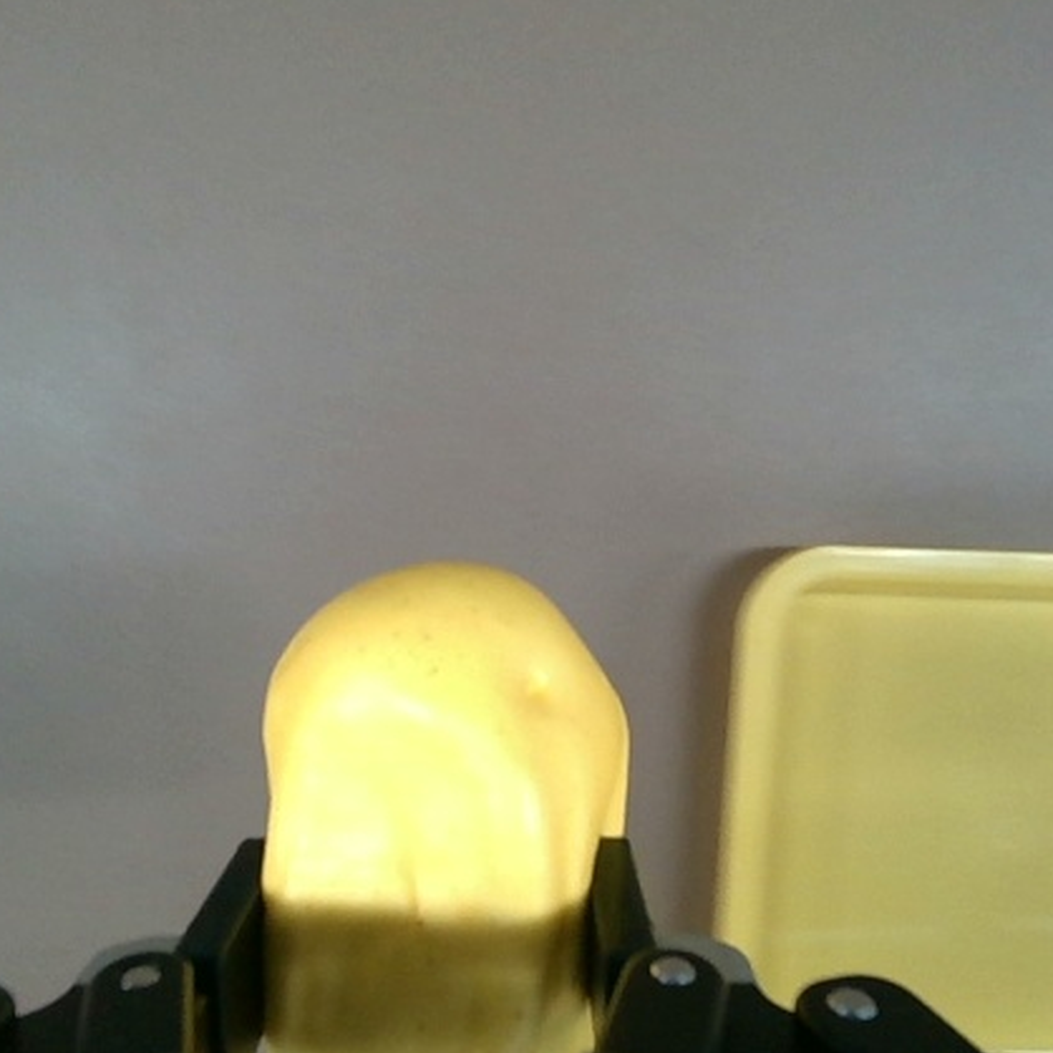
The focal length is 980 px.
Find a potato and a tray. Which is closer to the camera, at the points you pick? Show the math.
Potato: pixel (442, 845), depth ≈ 12.7 cm
Tray: pixel (1018, 830), depth ≈ 43.4 cm
Compare the depths: 12.7 < 43.4
Closer: potato
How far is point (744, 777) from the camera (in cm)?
41.6
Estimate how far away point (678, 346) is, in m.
0.41
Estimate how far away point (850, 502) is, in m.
0.42
